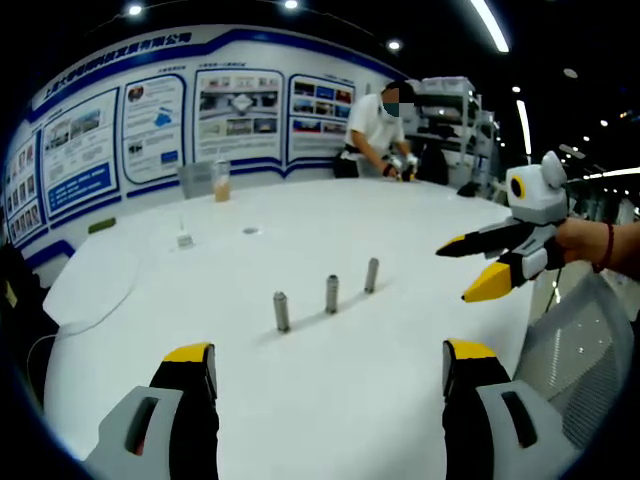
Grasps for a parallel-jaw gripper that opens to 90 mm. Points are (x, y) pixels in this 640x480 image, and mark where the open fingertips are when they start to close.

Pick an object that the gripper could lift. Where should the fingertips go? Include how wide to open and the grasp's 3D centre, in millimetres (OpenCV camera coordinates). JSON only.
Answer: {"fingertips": [[355, 275], [387, 277]], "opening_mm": 49, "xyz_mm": [70, 48, 315]}

